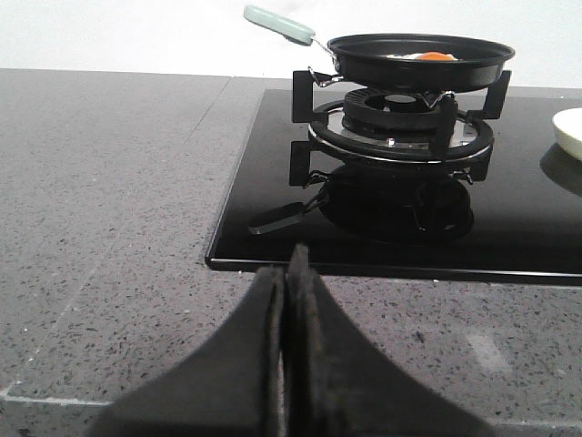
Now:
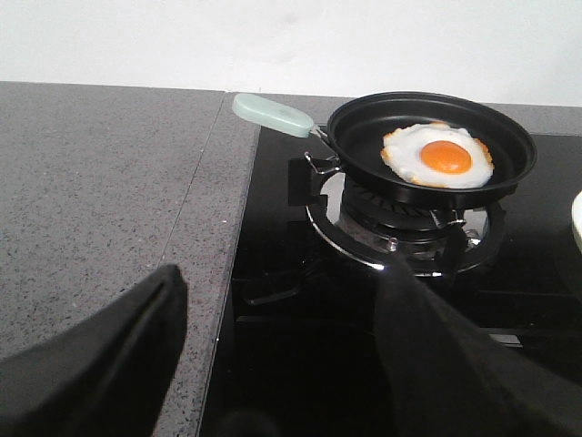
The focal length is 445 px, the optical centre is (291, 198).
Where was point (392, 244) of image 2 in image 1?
[390, 141]
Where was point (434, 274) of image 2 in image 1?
[429, 162]
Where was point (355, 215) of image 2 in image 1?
[354, 127]
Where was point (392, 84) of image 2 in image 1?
hidden
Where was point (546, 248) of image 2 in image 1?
[532, 153]
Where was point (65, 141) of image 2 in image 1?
[84, 99]
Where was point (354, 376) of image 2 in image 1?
[358, 214]
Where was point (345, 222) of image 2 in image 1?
[345, 133]
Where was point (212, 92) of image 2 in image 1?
[218, 76]
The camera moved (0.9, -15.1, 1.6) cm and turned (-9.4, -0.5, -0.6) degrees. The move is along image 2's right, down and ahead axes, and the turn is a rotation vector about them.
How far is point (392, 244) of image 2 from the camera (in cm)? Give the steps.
Same point in image 1: (390, 141)
Lens distortion: small
Corrected for the turn = (390, 141) rotated by (9.4, 0.5, 0.6) degrees = (399, 65)
Shift in y = 65 - 244 = -179 px
Pixels from centre = 65 - 198 = -133 px
Depth = (focal length × move down - pixels from centre × move ahead) / shift = (445 × (-15.1) - (-133) × 1.6) / (-179) = (-6719.5 - (-212.8)) / (-179) = -6506.7 / (-179) = 36.4 cm
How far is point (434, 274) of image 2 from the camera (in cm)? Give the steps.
Same point in image 1: (429, 162)
Lens distortion: small
Corrected for the turn = (429, 162) rotated by (9.4, 0.5, 0.6) degrees = (438, 88)
Shift in y = 88 - 274 = -186 px
Pixels from centre = 88 - 198 = -110 px
Depth = (focal length × move down - pixels from centre × move ahead) / shift = (445 × (-15.1) - (-110) × 1.6) / (-186) = (-6719.5 - (-176)) / (-186) = -6543.5 / (-186) = 35.2 cm
